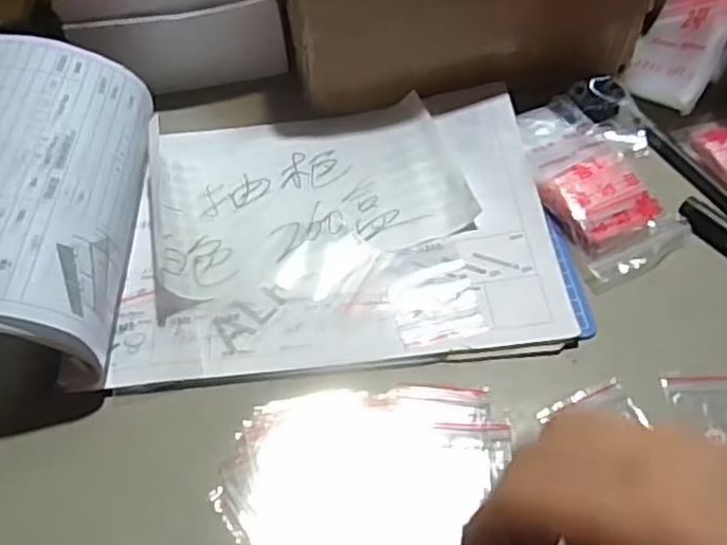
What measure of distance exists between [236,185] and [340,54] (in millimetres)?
117

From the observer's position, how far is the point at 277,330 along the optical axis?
39.5 cm

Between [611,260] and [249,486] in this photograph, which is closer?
[249,486]

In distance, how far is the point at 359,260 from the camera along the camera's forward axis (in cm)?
42.1

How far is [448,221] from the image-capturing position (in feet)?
1.42

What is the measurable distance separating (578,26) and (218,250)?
1.007 ft

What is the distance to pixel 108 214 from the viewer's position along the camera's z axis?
1.292ft

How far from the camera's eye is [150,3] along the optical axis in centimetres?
48.4

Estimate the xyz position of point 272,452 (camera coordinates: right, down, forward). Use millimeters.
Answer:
(-47, 92, 347)

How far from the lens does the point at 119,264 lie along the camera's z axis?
1.279 ft

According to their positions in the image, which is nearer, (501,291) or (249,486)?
(249,486)

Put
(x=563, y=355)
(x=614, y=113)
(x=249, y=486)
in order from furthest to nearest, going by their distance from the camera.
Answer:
(x=614, y=113), (x=563, y=355), (x=249, y=486)

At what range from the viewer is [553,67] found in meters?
0.54

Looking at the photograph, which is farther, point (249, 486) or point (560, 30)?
point (560, 30)

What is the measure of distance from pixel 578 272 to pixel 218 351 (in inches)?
8.52

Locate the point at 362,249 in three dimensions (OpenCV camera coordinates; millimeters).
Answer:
(-1, -14, 427)

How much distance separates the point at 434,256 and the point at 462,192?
5.2cm

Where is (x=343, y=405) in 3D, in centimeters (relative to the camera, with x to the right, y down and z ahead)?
(-1.1, 7.1, 36.3)

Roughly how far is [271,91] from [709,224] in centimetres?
32.1

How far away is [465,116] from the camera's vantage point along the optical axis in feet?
1.58

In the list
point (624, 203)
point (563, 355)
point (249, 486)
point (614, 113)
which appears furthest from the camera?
point (614, 113)

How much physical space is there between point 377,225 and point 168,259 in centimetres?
13.1

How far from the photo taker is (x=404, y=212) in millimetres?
445
